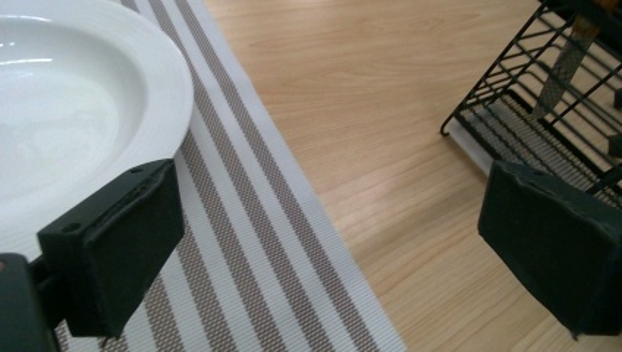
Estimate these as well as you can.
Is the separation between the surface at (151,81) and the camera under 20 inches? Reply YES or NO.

YES

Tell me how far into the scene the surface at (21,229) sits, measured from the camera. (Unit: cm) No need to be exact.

Depth: 14 centimetres.

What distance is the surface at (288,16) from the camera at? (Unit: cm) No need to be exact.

Close to 33 centimetres.

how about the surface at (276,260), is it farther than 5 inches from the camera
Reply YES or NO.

YES

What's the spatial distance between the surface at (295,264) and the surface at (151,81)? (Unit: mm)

They're about 149 millimetres apart.

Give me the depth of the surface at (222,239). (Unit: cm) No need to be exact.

19 centimetres, roughly.

